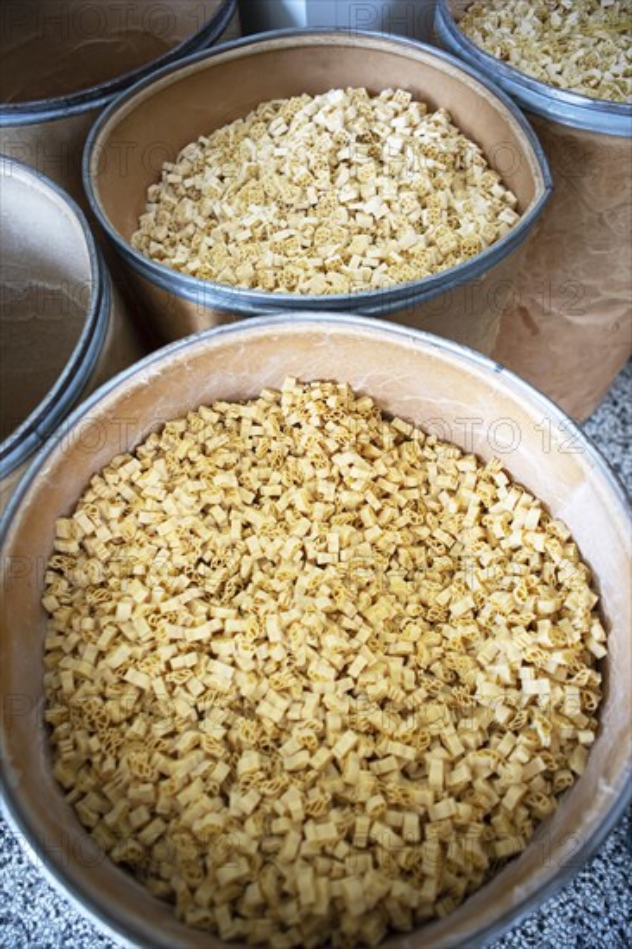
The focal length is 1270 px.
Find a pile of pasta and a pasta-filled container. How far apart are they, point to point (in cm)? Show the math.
Pile of pasta: pixel (328, 199), depth ≈ 152.5 cm
Pasta-filled container: pixel (327, 187), depth ≈ 154.3 cm
Difference across the image ≈ 1.9 cm
Depth difference = 154.3 - 152.5 = 1.8 cm
Distance = sqrt(difference across the image^2 + depth difference^2) = sqrt(1.9^2 + 1.8^2) = 2.6 cm
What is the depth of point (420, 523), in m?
1.363
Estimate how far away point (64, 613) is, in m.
1.305
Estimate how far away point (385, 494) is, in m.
1.377
